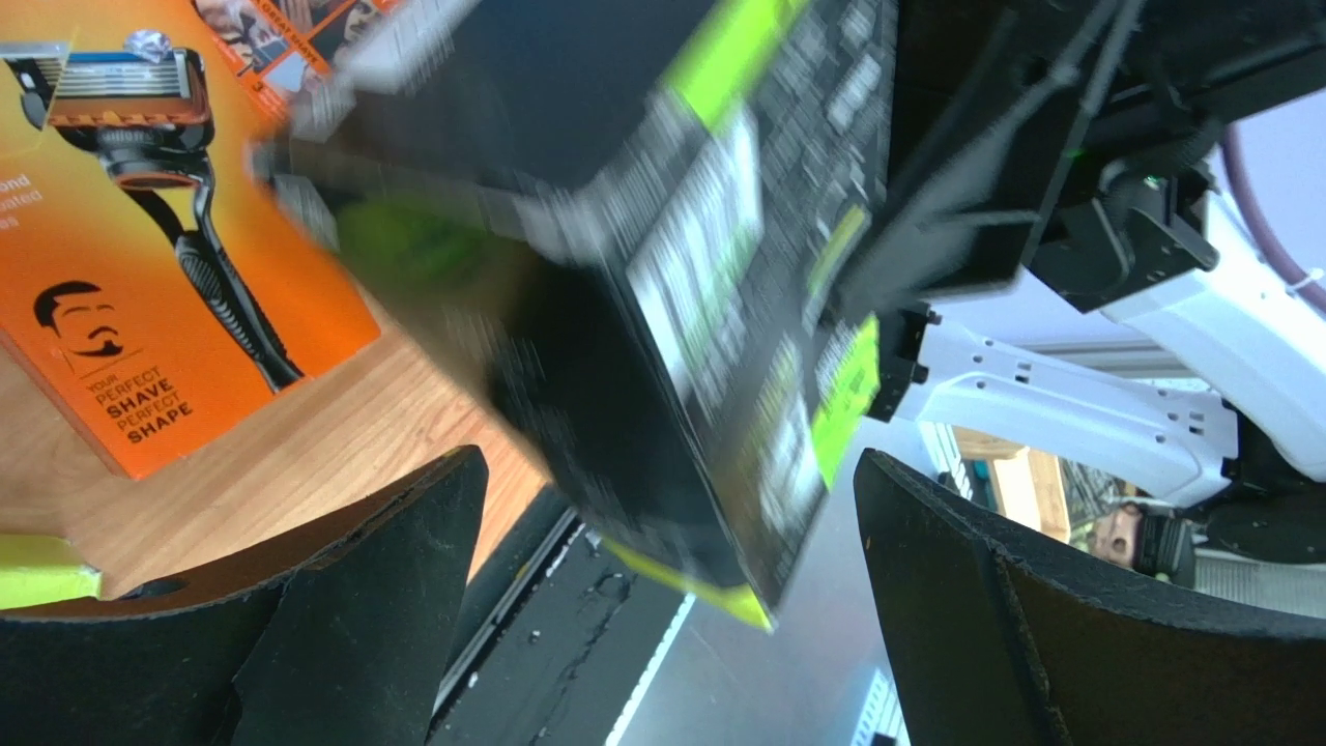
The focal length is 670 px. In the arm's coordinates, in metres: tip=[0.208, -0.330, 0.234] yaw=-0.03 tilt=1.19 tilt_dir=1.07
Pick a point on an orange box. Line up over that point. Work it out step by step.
Orange box: pixel (155, 234)
Spot straight below the gripper: (291, 451)
Gap right in the picture ≈ -0.065 m
Gap up in the picture ≈ 0.073 m
Picture right, in the arm's axes = (cos(yaw), sin(yaw)) = (cos(-0.03), sin(-0.03)) = (1.000, -0.030)
Picture up, in the arm's axes = (-sin(yaw), cos(yaw)) = (0.030, 1.000)
Move = gap right × picture right + gap up × picture up = -0.065 × (1.000, -0.030) + 0.073 × (0.030, 1.000) = (-0.063, 0.075) m
Goal = tip + move = (0.208, -0.330) + (-0.063, 0.075) = (0.145, -0.255) m
Distance to move = √((-0.063)² + 0.075²) = 0.098 m
Lined up already (within 0.02 m)? 0.098 ≥ 0.02, so no
